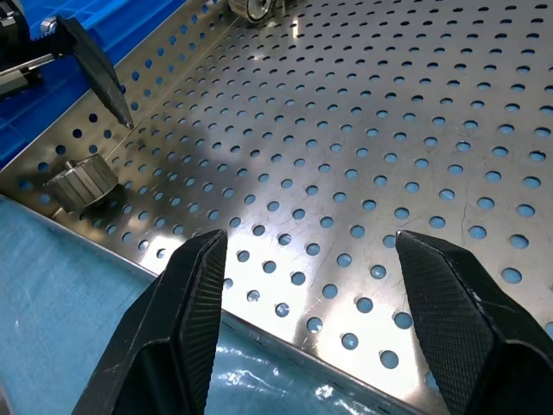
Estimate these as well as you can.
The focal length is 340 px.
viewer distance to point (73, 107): 217 mm
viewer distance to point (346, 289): 141 mm
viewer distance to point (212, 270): 89 mm
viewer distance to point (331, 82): 222 mm
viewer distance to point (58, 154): 218 mm
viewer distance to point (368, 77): 215 mm
